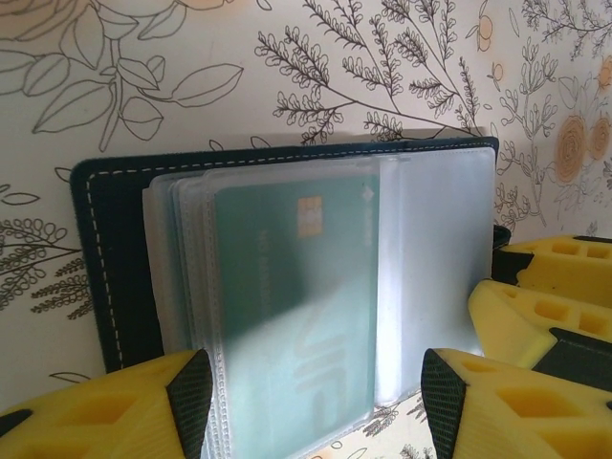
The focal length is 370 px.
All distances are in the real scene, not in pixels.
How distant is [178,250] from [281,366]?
0.05 m

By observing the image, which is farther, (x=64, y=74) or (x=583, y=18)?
(x=583, y=18)

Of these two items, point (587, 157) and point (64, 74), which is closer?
point (64, 74)

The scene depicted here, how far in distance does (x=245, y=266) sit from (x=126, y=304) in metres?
0.03

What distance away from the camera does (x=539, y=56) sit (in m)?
0.18

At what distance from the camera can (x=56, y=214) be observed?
82mm

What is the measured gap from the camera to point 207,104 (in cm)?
9.6

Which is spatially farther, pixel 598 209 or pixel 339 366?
pixel 598 209

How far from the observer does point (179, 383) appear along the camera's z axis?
2.94 inches

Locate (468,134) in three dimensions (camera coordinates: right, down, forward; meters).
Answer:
(0.068, -0.041, 0.159)

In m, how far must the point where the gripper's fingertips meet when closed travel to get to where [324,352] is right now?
0.02

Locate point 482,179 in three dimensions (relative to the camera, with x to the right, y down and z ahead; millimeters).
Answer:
(70, -20, 149)

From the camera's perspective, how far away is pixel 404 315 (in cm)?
13.6

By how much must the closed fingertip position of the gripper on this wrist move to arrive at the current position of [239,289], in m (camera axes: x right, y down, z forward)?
(-0.020, -0.019, 0.001)

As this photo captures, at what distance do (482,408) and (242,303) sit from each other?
0.193 ft

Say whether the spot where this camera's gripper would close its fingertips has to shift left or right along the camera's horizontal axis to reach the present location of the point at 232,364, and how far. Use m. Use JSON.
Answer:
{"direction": "left", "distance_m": 0.022}

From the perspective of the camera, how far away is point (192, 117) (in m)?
0.09

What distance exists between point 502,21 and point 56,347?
19.7 cm

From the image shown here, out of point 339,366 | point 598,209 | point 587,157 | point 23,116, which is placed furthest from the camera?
point 598,209

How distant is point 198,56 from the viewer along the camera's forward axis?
0.09 metres

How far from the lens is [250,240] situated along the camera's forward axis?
9.4 centimetres

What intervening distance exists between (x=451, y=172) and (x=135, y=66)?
0.353 feet

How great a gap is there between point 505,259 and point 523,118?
0.07 metres

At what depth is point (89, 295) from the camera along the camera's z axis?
0.09m

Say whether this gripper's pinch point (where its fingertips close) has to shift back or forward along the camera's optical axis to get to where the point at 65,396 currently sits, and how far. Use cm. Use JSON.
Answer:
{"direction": "back", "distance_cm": 2.6}

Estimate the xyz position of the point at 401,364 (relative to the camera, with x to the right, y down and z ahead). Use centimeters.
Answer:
(3.5, 5.1, 14.1)

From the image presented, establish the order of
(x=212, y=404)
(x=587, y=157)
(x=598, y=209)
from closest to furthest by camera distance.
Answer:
(x=212, y=404), (x=587, y=157), (x=598, y=209)
